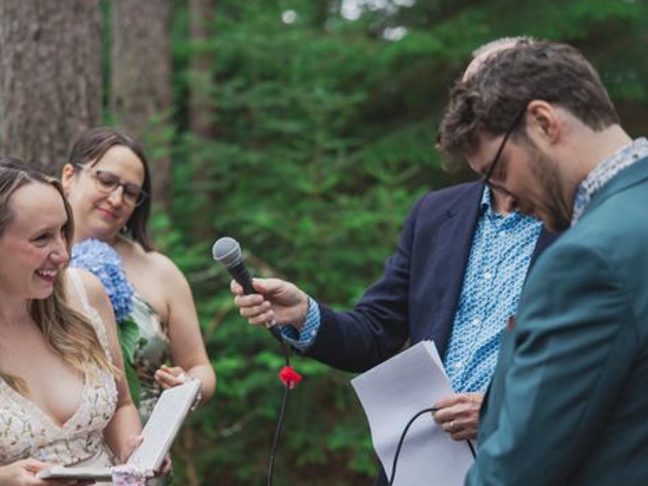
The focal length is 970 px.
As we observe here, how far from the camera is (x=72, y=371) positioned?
9.85ft

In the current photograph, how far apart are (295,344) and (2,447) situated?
3.19ft

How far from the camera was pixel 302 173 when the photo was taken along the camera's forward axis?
800cm

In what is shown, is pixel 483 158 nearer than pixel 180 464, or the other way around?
pixel 483 158

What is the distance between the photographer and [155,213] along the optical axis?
757 centimetres

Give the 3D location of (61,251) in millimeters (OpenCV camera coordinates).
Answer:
(-807, 25, 2979)

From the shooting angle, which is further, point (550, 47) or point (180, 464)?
point (180, 464)

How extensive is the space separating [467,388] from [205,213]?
6.06 m

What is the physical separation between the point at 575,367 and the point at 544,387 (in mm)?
70

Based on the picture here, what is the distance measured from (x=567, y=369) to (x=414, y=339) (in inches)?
53.0

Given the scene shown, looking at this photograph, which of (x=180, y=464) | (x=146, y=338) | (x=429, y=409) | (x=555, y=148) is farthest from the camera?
(x=180, y=464)

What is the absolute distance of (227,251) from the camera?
292 cm

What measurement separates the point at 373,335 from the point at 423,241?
357 millimetres

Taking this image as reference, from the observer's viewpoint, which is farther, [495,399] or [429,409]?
[429,409]

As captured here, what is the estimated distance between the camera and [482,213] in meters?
3.10

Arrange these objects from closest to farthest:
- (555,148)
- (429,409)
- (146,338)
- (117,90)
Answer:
(555,148) → (429,409) → (146,338) → (117,90)

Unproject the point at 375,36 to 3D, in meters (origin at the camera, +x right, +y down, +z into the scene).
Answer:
(0.58, -2.32, 11.09)

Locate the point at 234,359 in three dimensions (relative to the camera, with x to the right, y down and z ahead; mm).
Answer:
(-624, 813, 6776)

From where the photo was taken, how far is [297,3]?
36.9 feet

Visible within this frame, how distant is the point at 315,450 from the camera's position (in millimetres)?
7254

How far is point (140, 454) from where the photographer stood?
280 centimetres

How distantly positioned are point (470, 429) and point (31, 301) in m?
1.43

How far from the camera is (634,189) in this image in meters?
2.00
